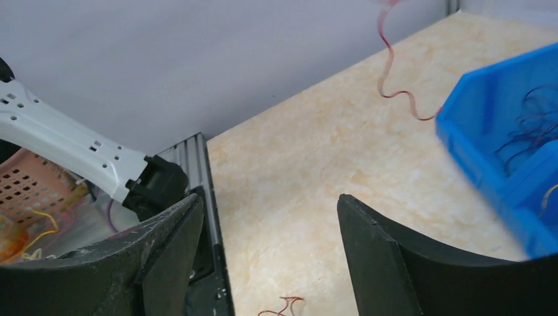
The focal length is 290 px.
(1) L/R offset to the blue bin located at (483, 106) from the tips?
Solution: 27.9 cm to the right
